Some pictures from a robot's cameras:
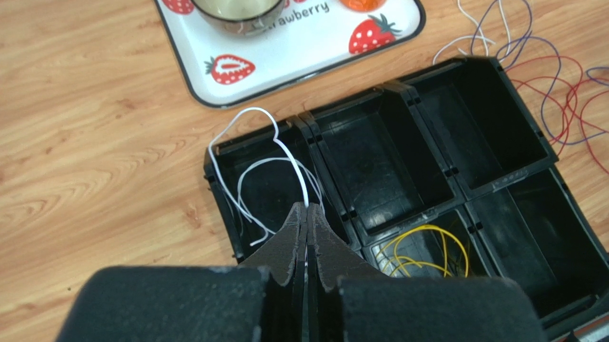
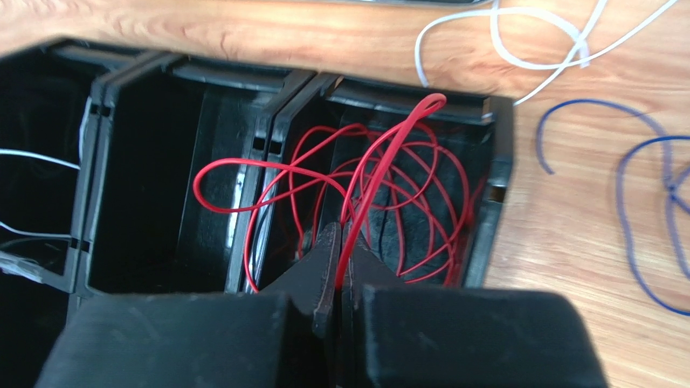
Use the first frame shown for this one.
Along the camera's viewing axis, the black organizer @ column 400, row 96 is 13.9 in out.
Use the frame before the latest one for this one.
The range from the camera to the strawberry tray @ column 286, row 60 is 17.2 in.
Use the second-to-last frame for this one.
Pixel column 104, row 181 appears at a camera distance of 15.5 in.
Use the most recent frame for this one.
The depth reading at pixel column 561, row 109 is 8.4 in.
